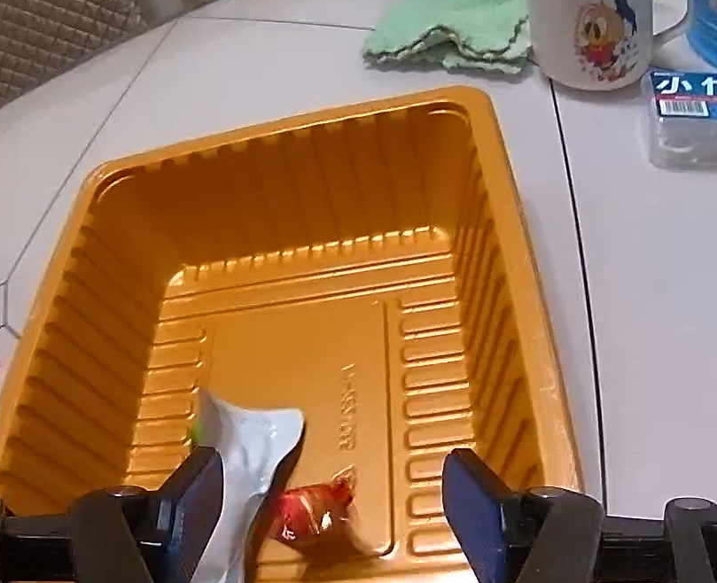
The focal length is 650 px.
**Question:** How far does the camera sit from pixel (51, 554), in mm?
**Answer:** 81 millimetres

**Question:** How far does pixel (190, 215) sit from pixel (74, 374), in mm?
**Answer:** 113 millimetres

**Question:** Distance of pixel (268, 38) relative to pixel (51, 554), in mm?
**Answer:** 554 millimetres

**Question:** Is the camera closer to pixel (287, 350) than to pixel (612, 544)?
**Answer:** nope

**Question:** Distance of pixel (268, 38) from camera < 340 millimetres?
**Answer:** nope

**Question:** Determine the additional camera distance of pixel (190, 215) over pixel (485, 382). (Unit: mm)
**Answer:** 97 millimetres

